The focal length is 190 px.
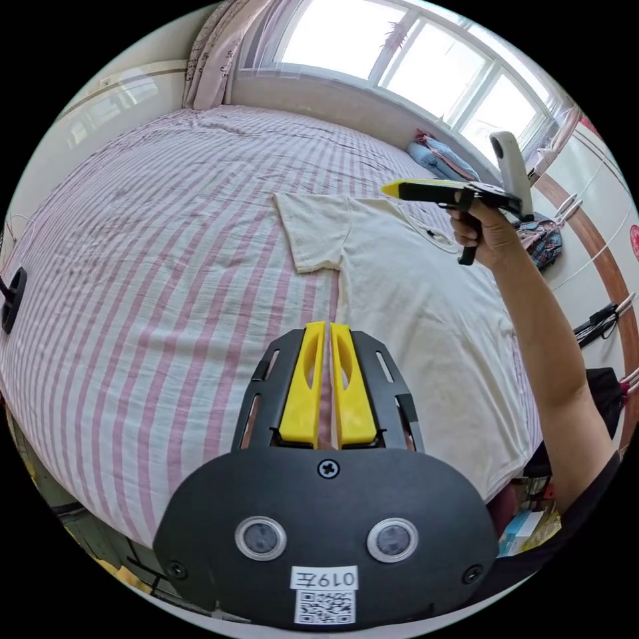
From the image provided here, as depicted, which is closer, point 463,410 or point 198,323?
point 198,323

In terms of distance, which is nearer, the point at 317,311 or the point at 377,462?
the point at 377,462

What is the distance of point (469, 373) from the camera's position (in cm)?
24.3

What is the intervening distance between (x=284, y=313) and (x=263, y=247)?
4.16 inches

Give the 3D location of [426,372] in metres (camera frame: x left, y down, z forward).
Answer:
(-0.137, 0.063, 0.220)

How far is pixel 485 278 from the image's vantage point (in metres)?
0.41

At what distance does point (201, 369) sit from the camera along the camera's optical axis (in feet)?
0.52

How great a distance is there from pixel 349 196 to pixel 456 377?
0.43 meters

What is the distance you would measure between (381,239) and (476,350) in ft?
0.88

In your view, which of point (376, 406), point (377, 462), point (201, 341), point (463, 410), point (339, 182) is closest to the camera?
point (377, 462)

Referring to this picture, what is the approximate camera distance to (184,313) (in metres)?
0.17

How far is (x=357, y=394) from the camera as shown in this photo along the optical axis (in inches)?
2.97

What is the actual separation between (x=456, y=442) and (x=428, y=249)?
0.36 metres

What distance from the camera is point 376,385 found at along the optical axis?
0.258 feet

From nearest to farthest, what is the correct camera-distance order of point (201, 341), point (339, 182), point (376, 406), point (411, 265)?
point (376, 406) < point (201, 341) < point (411, 265) < point (339, 182)

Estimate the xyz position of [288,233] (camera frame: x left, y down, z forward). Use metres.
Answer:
(0.051, -0.133, 0.255)

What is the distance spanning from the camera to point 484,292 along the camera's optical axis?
372 millimetres

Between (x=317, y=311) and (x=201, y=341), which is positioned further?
(x=317, y=311)

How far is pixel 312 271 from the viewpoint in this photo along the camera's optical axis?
24.2 cm

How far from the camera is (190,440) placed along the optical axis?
0.12 m

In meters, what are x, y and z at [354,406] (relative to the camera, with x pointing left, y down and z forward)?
(-0.013, 0.033, 0.071)

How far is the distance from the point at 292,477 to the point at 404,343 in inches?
8.63

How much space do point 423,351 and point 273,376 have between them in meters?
0.22
